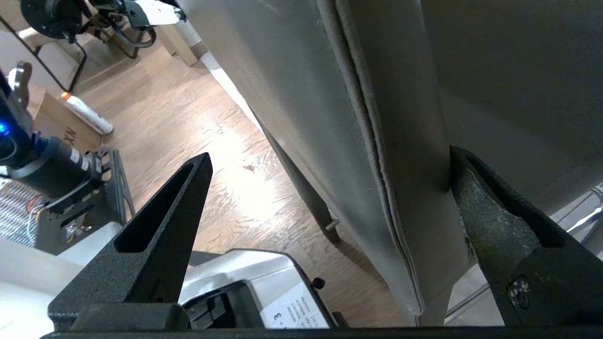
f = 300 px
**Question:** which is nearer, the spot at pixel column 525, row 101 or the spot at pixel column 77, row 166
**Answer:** The spot at pixel column 525, row 101

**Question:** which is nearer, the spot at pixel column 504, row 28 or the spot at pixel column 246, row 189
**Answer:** The spot at pixel column 504, row 28

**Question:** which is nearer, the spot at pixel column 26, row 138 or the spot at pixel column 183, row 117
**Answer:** The spot at pixel column 26, row 138

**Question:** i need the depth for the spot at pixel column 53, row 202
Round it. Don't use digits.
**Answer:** Fifty-seven centimetres

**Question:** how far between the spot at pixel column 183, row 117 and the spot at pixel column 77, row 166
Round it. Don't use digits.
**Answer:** Ninety-nine centimetres

